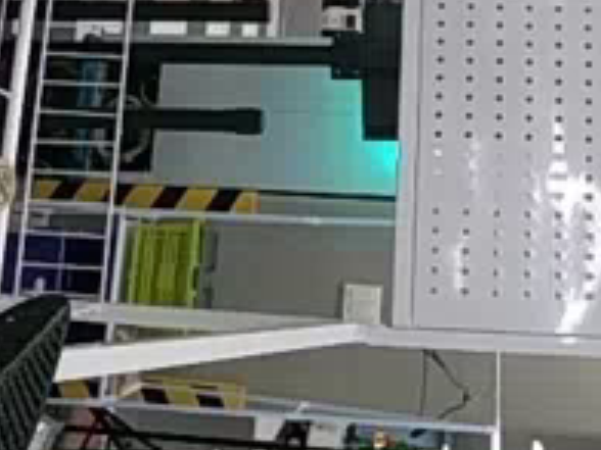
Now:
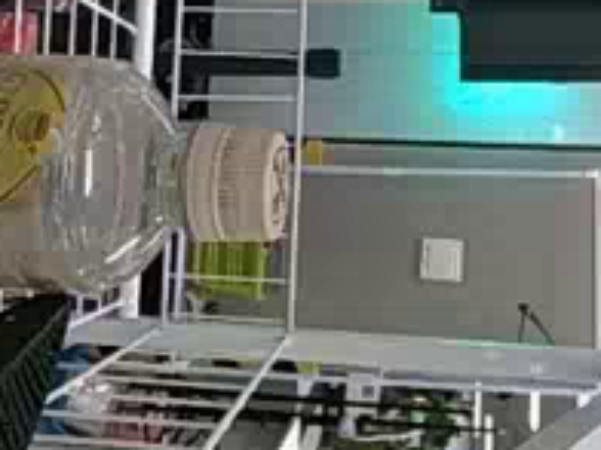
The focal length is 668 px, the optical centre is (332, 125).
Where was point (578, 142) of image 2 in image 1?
hidden
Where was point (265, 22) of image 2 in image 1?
[203, 84]
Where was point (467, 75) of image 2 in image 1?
[369, 134]
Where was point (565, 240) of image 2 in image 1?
hidden
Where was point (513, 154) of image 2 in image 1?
hidden
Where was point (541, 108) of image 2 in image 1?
hidden
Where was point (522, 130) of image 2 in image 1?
hidden
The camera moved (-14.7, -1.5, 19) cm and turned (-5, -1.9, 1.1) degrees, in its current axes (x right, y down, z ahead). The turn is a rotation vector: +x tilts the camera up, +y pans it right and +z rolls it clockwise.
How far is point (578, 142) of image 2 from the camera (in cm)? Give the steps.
Same point in image 1: hidden, so can't triangulate
Depth by eye ≈ 199.1 cm
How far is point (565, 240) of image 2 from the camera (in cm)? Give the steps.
Same point in image 1: hidden, so can't triangulate
Depth by eye ≈ 191.4 cm
